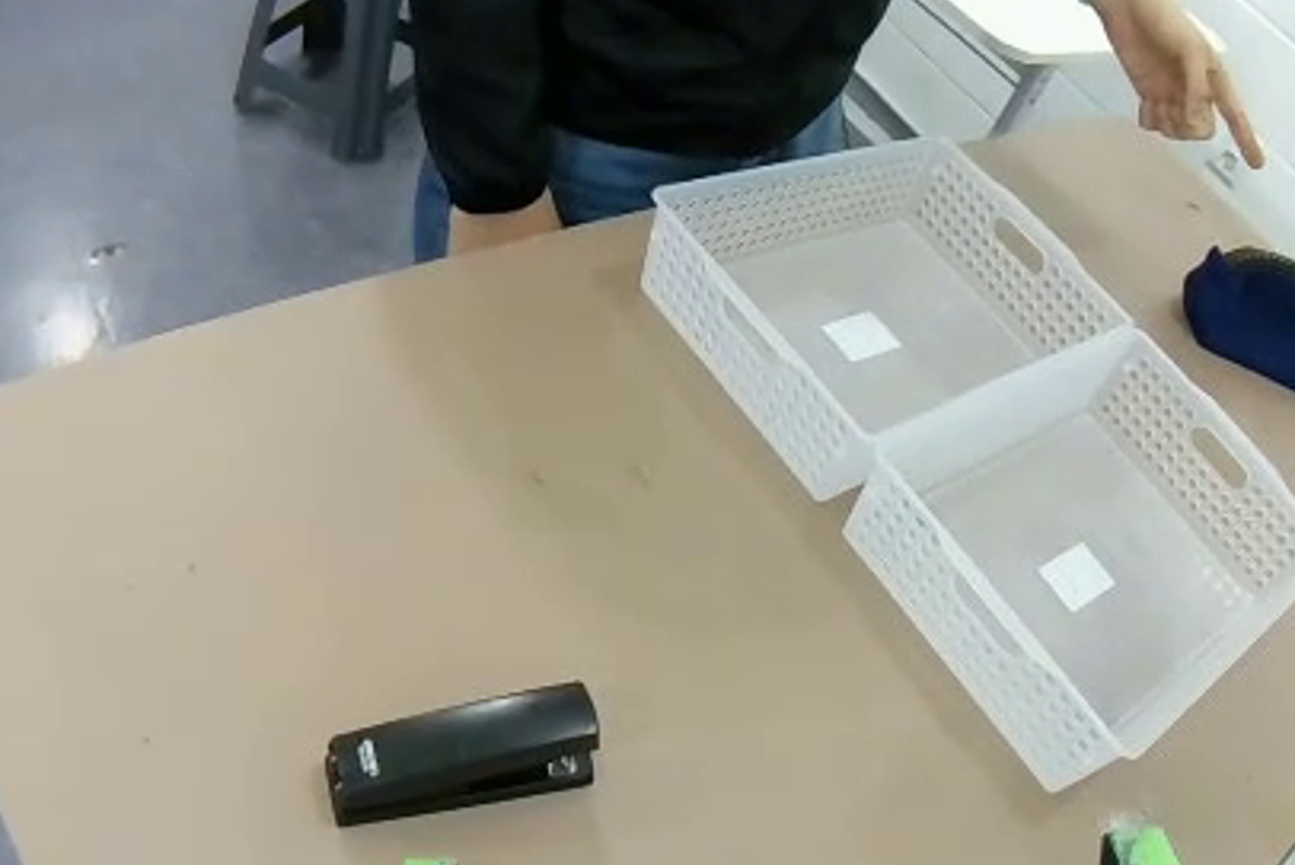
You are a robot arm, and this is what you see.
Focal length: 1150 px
Could you tell me how long the black stapler is in the real world? Tell me briefly.
It's about 114 millimetres long.
Any idea how far the black stapler at pixel (531, 742) is from the dark navy pouch at pixel (1267, 311)? Tell me briefly.
It's about 743 millimetres.
Pick the farther one: the black stapler or the dark navy pouch. Tell me briefly.
My answer is the dark navy pouch.
